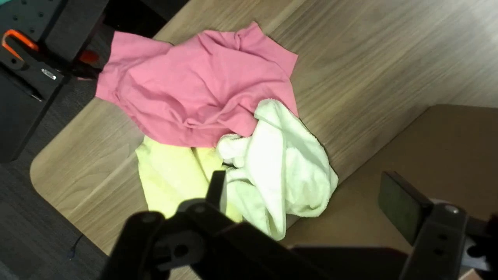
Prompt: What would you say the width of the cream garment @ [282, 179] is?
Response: 17.2 cm

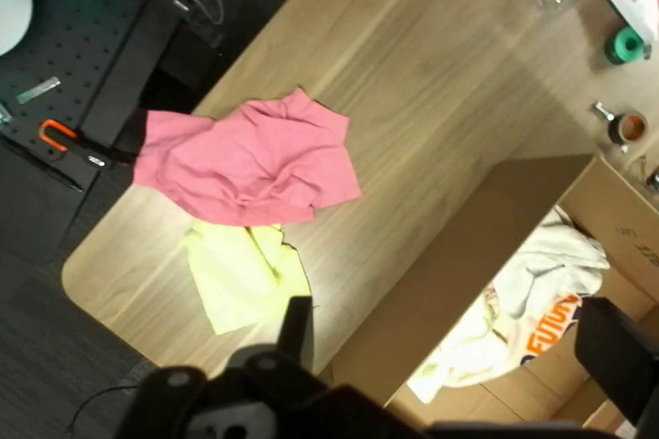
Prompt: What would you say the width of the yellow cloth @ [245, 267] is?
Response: 15.9 cm

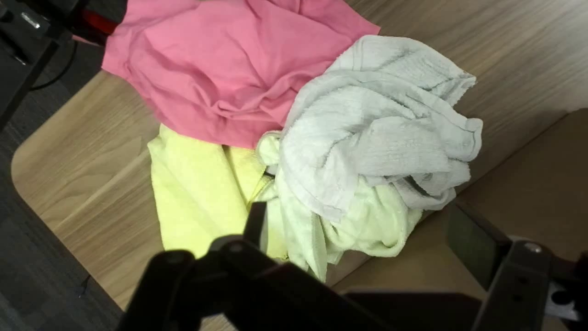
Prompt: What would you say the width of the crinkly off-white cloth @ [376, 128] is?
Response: 20.2 cm

